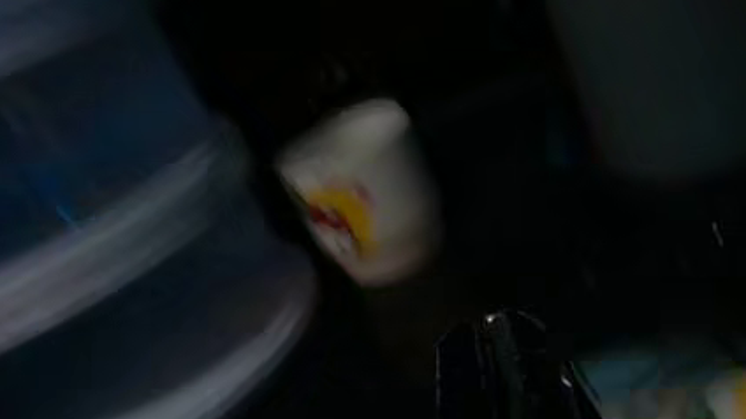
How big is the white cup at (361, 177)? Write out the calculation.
Actual size ≈ 11.4 cm
Edges: (329, 118), (412, 271)
Size in pixels = √((412 - 329)² + (271 - 118)²) = 174 px
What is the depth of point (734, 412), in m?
0.23
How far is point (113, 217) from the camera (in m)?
0.33
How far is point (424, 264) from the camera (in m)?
0.44
